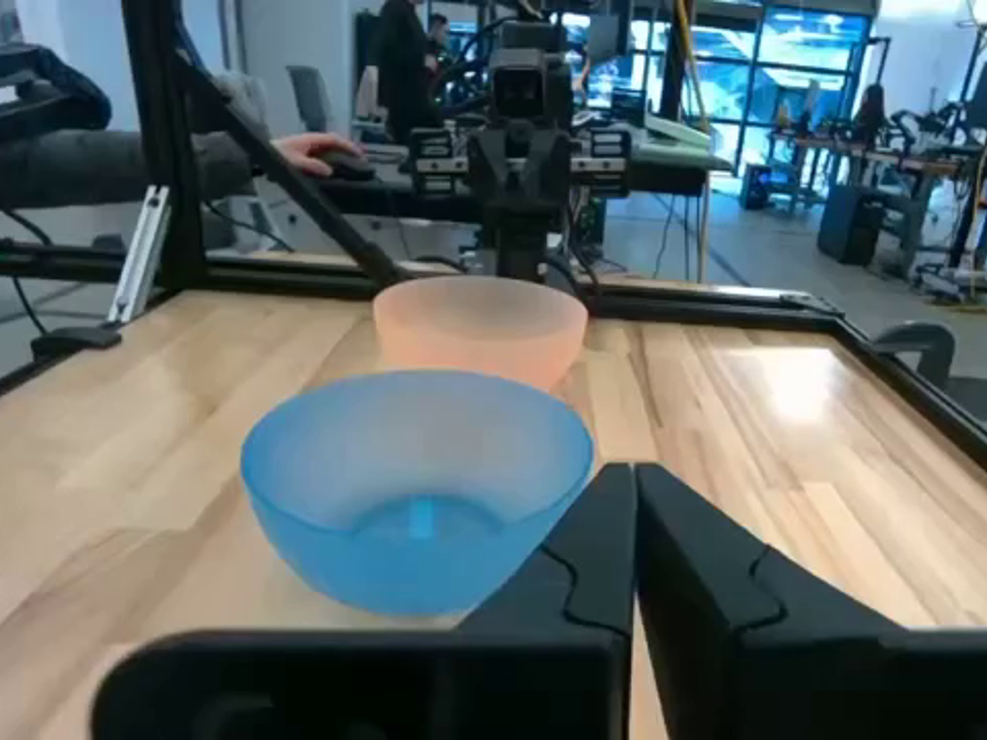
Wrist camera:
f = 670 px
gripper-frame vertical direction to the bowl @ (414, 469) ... Down.
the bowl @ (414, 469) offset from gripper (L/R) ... Left: 4 inches.
